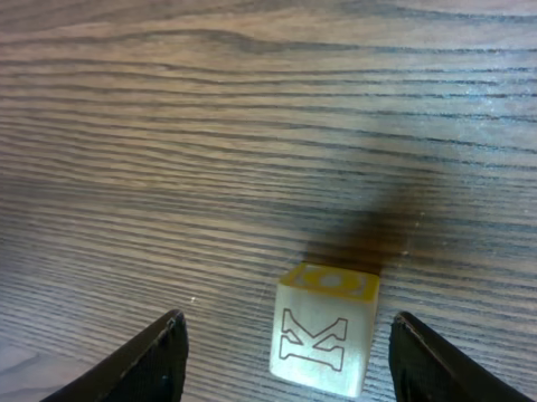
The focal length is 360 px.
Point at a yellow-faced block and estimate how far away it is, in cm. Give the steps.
Pixel: (326, 300)
Edge pixels: (274, 320), (371, 336)
Size in pixels = sqrt((371 - 274)^2 + (336 - 320)^2) = 98 px
True size ≈ 2.9 cm
Depth = focal length * true size / size in pixels = 360 * 2.9 / 98 = 10.7 cm
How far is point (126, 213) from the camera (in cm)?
16.4
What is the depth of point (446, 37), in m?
0.120
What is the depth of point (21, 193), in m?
0.184
